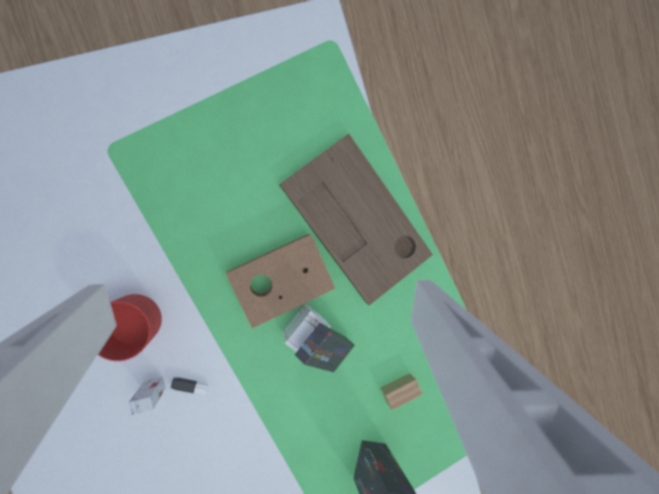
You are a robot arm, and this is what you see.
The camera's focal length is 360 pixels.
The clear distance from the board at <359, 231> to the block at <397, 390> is 4.7 in.
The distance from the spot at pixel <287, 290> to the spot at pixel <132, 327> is 8.0 in.
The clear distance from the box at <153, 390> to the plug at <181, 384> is 0.3 in.
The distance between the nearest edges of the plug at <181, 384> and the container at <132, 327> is 2.2 in.
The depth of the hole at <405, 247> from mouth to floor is 0.5 in.
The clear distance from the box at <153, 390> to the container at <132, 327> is 1.8 in.
